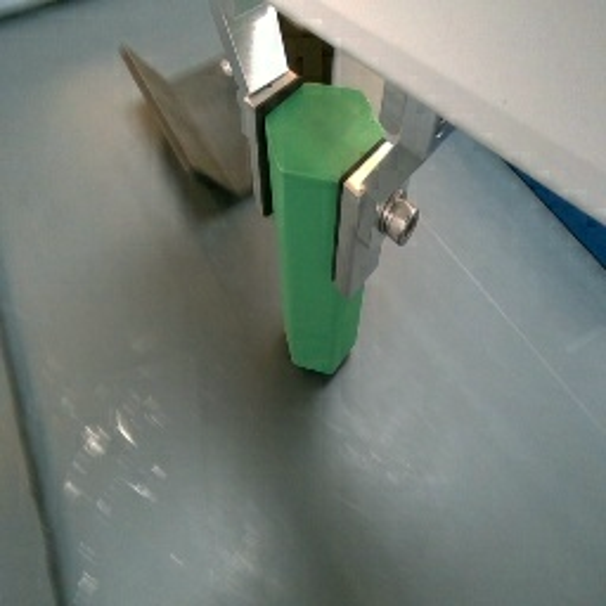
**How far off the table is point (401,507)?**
approximately 0 millimeters

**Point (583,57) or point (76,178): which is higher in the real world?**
point (583,57)

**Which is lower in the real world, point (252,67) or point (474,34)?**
point (252,67)

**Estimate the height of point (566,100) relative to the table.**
approximately 151 millimeters

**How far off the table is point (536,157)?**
approximately 144 millimeters

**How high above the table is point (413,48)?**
approximately 147 millimeters

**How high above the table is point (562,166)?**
approximately 145 millimeters

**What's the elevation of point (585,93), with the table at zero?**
approximately 153 millimeters

